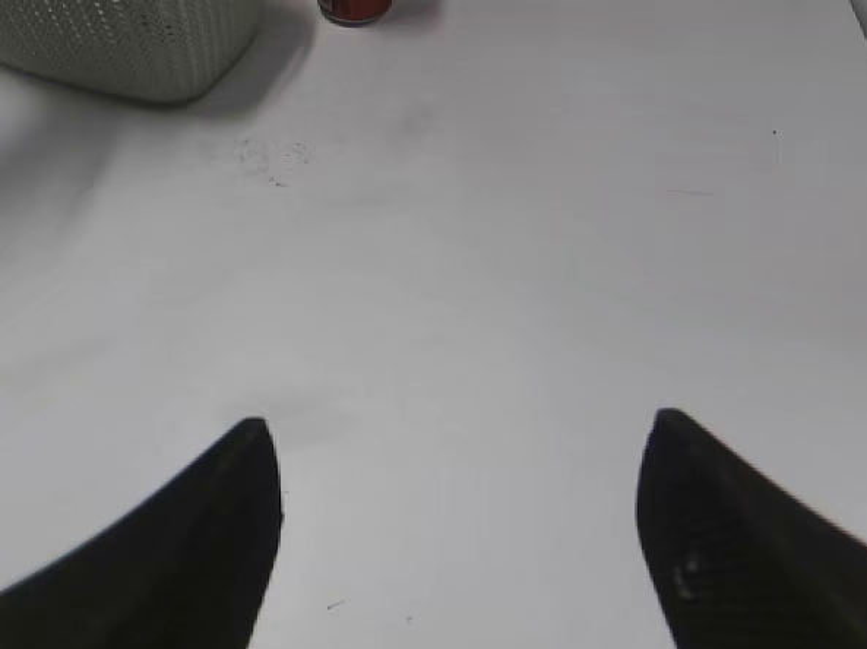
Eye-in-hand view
The basket at pixel <164, 51> on the left side of the tool? Yes or no?
yes
find the forward offset of the basket at pixel <164, 51> from the fingertips along the approach axis
(Unit: centimetres)
35.0 cm
Tool frame: the basket at pixel <164, 51>'s up/down offset from the tool axis? (Unit: centimetres)
4.4 cm up
